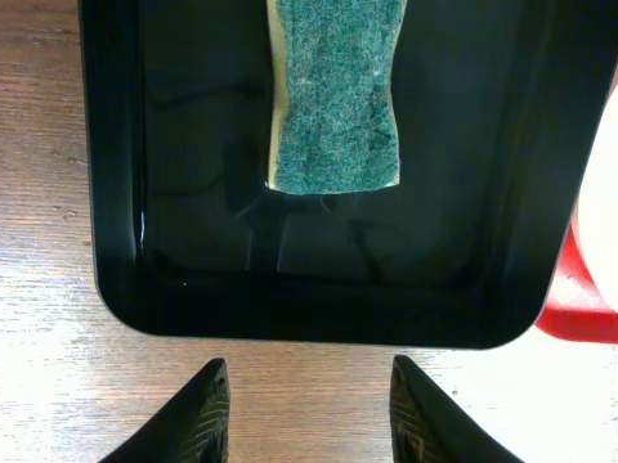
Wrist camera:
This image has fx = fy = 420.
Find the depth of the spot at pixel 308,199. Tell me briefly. The z-distance from the camera to the spot at pixel 308,199 is 19.9 centimeters.
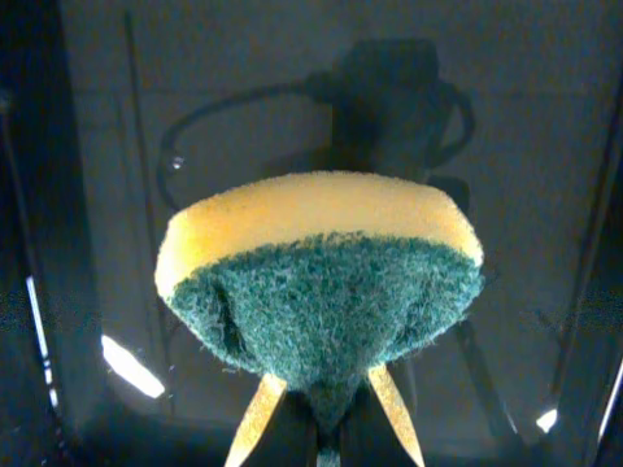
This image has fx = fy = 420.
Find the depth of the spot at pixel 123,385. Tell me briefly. The z-distance from the camera to the spot at pixel 123,385 is 14.4 centimeters.
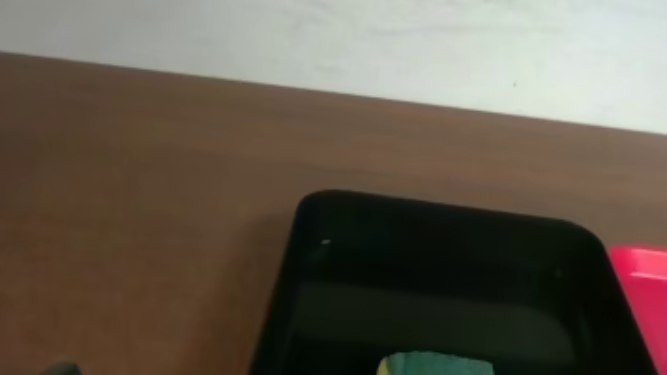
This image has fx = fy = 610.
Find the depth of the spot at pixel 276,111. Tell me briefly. The z-distance from the camera to the spot at pixel 276,111 is 57.8 centimeters.
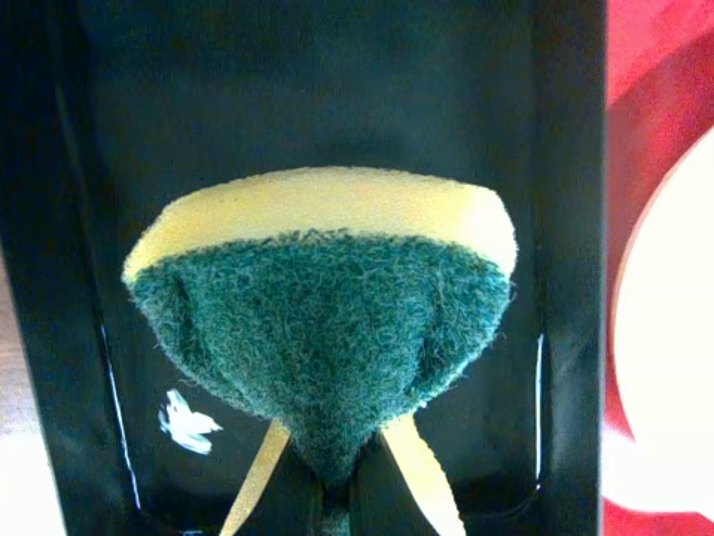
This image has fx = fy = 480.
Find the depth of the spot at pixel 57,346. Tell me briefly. The z-distance from the camera to the spot at pixel 57,346 is 16.8 centimeters.
